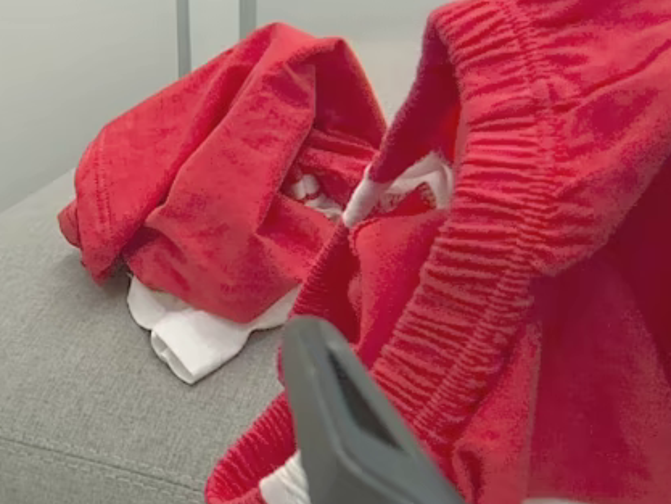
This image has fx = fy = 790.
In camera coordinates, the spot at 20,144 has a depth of 100.0 cm.
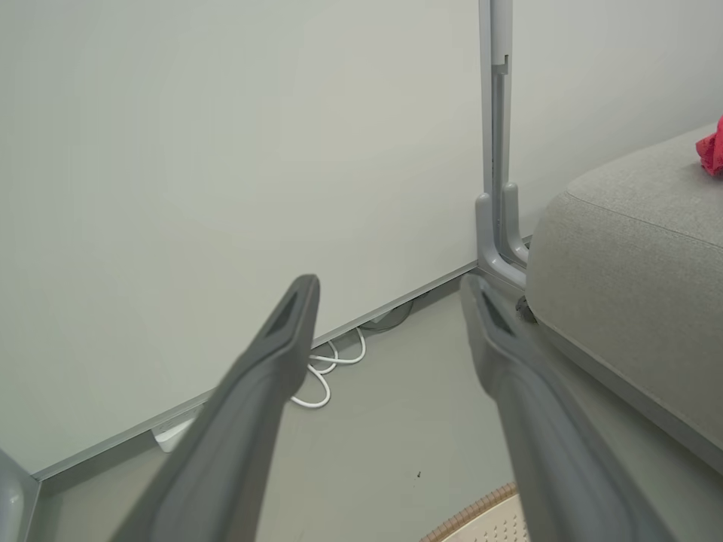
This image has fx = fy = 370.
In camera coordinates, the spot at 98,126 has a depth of 46.5 cm.
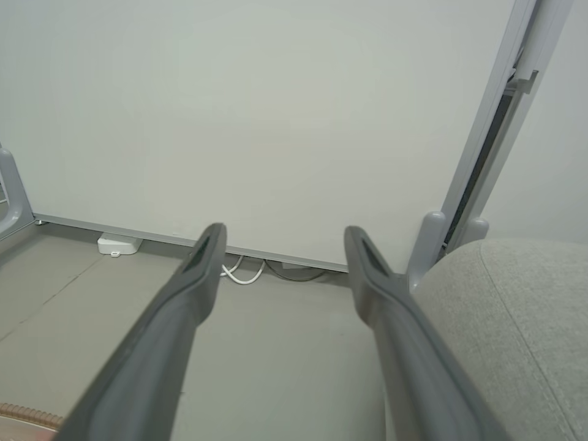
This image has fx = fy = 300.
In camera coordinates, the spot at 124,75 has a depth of 53.0 cm.
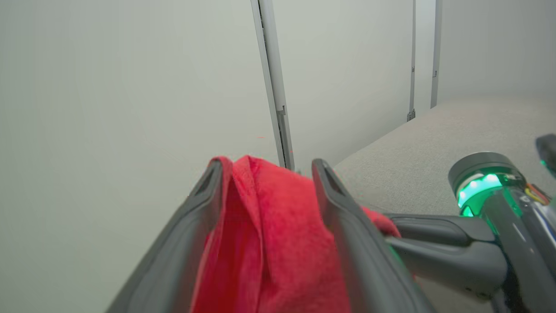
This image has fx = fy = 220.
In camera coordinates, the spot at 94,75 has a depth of 43.1 cm.
